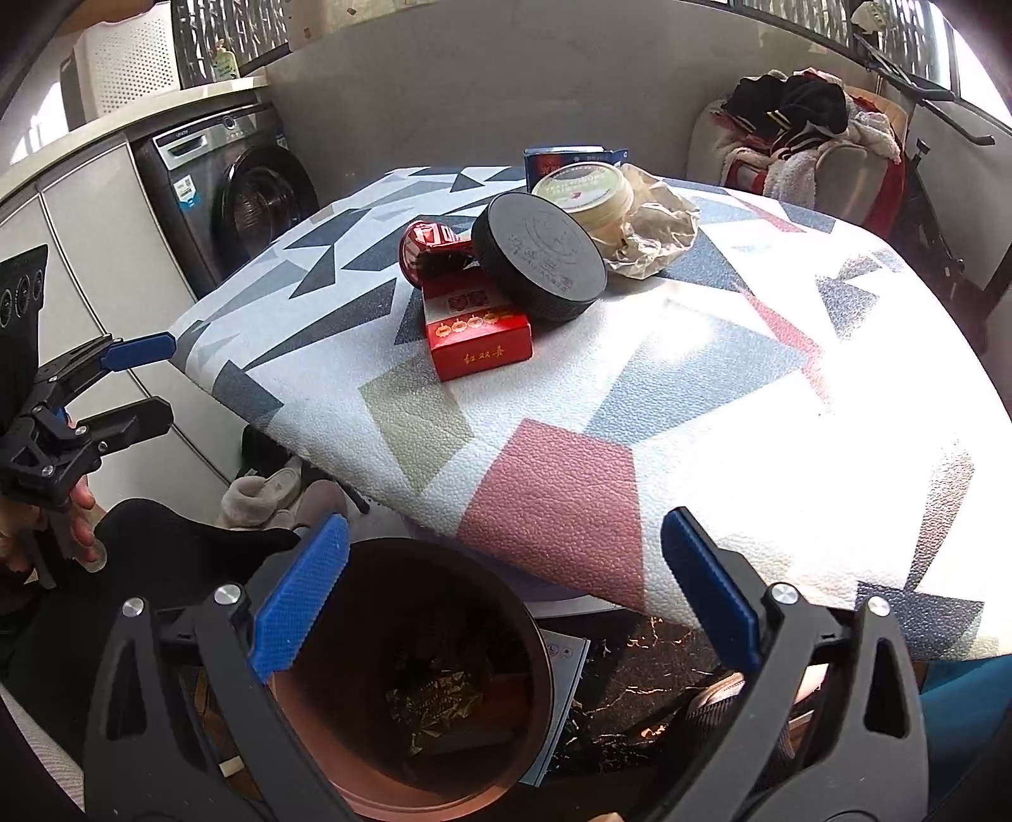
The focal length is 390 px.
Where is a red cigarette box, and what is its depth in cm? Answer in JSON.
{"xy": [475, 332], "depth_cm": 20.7}
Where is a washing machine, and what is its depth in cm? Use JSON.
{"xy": [226, 186], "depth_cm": 64.3}
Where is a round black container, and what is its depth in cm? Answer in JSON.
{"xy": [539, 255], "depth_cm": 21.4}
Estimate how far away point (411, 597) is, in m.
0.373
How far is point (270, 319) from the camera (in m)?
0.316
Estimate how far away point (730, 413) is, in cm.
17.5
